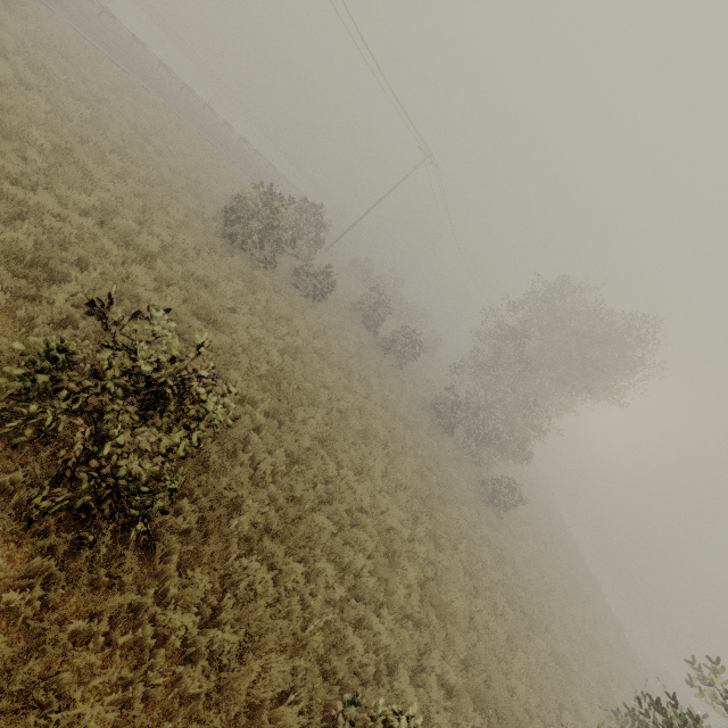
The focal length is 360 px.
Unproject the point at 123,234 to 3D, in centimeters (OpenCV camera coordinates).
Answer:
(-642, -344, 971)

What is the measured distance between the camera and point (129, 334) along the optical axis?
4.58 m

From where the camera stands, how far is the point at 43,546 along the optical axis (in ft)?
15.0

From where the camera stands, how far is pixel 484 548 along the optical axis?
16.1m

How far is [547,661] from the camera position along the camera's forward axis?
1386 cm

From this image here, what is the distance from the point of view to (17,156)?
8.77m

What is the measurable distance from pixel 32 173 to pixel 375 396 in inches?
532

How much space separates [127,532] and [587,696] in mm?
18164

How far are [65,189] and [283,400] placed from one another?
24.1ft

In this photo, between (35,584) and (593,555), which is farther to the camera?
(593,555)

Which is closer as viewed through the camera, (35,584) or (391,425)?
(35,584)

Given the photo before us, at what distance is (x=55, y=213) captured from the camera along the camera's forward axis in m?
8.12

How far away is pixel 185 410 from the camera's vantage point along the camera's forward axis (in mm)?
4660

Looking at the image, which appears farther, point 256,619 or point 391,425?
point 391,425

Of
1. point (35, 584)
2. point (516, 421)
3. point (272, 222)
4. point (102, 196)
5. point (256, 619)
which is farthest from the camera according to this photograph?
point (516, 421)

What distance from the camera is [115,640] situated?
4434mm

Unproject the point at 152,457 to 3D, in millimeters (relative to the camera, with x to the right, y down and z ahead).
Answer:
(-2590, 1152, 4469)

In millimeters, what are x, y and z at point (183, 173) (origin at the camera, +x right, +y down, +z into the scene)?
(-8413, -8890, 16984)

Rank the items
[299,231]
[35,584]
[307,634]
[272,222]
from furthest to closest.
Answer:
[299,231] → [272,222] → [307,634] → [35,584]

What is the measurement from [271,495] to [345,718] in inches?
158

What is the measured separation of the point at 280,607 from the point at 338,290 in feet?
76.2

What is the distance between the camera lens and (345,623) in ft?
24.2

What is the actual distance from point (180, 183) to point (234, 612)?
16172 millimetres
